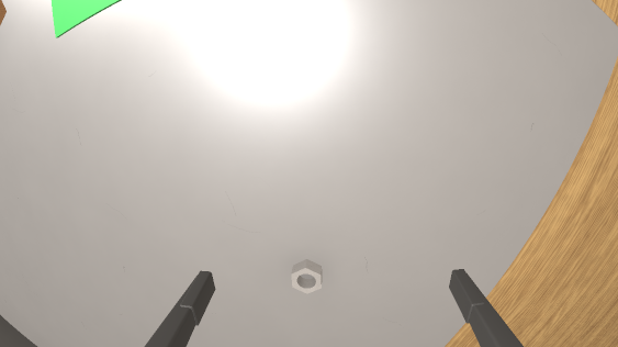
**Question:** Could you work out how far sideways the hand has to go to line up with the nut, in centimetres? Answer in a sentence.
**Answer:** Measured left/right from the fingertips, the nut sits 2.3cm to the left.

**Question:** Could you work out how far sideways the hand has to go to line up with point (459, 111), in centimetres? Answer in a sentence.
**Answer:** Measured left/right from the fingertips, point (459, 111) sits 9.8cm to the right.

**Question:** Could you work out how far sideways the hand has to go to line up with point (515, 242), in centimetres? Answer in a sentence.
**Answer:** Measured left/right from the fingertips, point (515, 242) sits 17.4cm to the right.

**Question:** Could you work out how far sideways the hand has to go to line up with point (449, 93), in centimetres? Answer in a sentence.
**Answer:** Measured left/right from the fingertips, point (449, 93) sits 8.9cm to the right.

